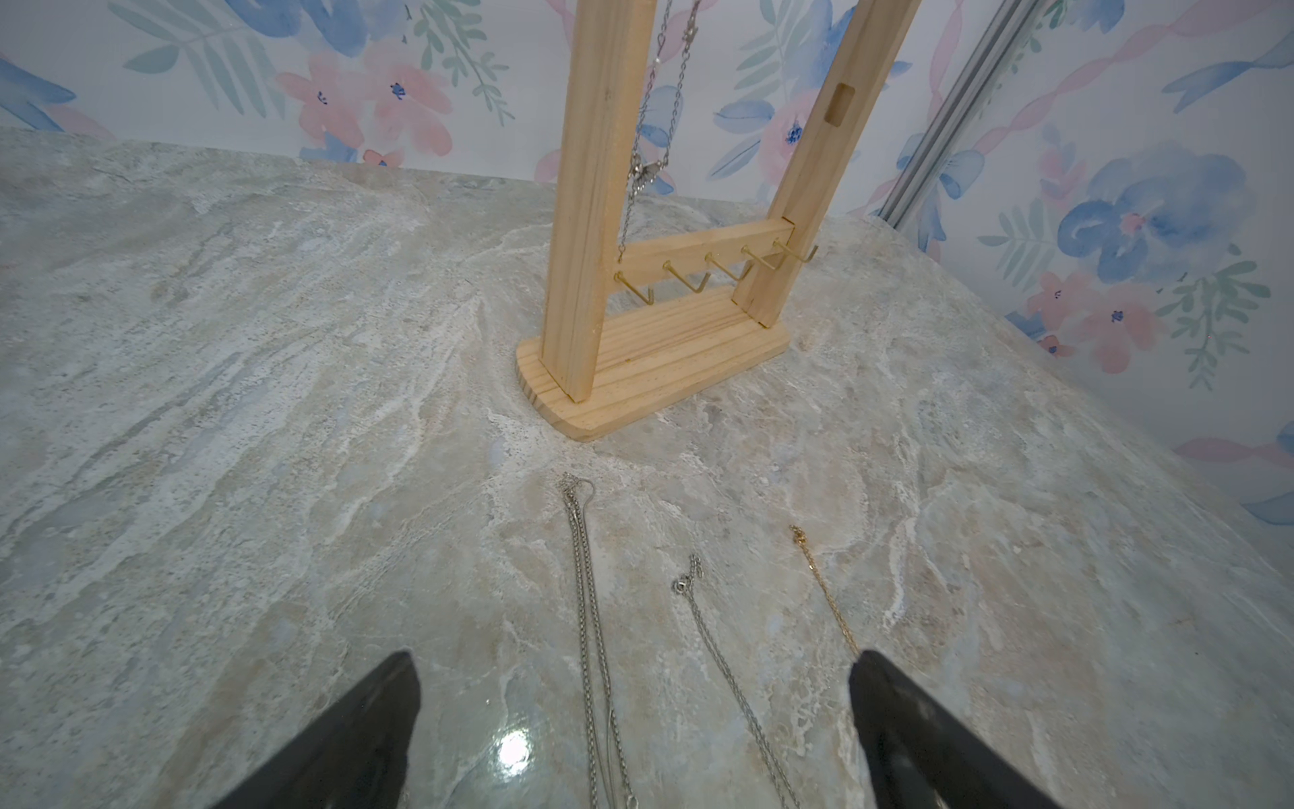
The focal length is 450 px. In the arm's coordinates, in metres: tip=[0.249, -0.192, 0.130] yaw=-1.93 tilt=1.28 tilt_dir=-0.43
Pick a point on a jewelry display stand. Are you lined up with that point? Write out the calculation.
Jewelry display stand: at (651, 365)
Spot straight below the gripper: (565, 780)
Offset right in the image ≈ 0.035 m
Offset up in the image ≈ 0.231 m
Image right, in the arm's axes = (cos(yaw), sin(yaw)) = (cos(-1.93), sin(-1.93)) = (-0.352, -0.936)
Image up, in the arm's axes = (-sin(yaw), cos(yaw)) = (0.936, -0.352)
Move = offset right × image right + offset up × image up = 0.035 × (-0.352, -0.936) + 0.231 × (0.936, -0.352) = (0.204, -0.114) m
Goal = tip + move = (0.249, -0.192) + (0.204, -0.114) = (0.453, -0.306) m
Distance to move = √(0.204² + (-0.114)²) = 0.234 m
Lined up (within 0.02 m)? 0.234 ≥ 0.02, so no
